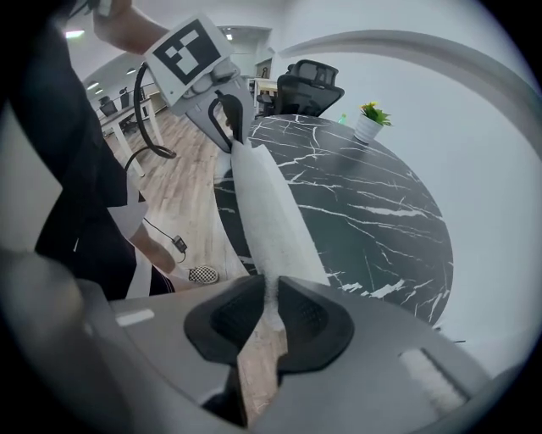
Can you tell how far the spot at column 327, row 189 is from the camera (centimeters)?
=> 22.3 cm
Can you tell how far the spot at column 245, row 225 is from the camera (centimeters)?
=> 13.8 cm
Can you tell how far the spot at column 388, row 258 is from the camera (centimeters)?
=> 15.7 cm
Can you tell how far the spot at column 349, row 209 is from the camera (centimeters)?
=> 20.2 cm
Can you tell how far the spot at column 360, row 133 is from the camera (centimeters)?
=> 41.0 cm
